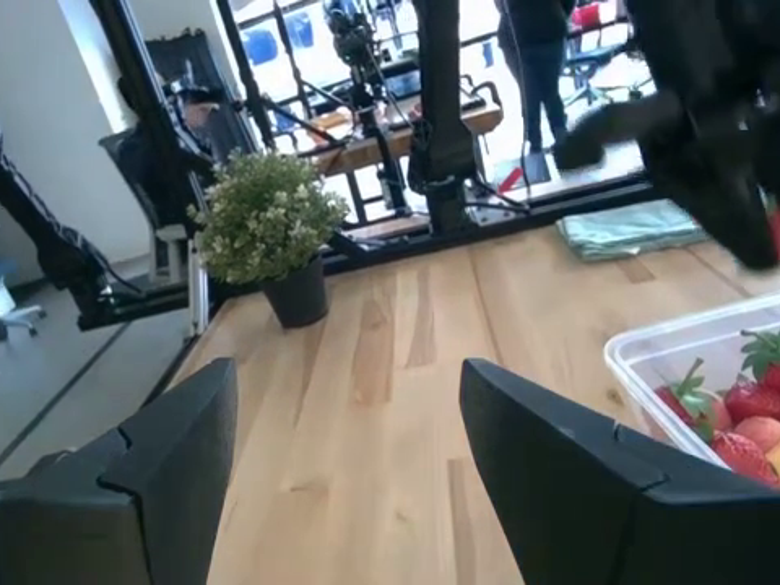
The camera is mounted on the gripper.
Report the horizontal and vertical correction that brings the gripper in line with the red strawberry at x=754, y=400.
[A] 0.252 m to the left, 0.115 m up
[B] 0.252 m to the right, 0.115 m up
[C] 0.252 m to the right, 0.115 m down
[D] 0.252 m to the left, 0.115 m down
[C]
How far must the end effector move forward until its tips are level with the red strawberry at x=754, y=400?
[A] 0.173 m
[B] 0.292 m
[A]
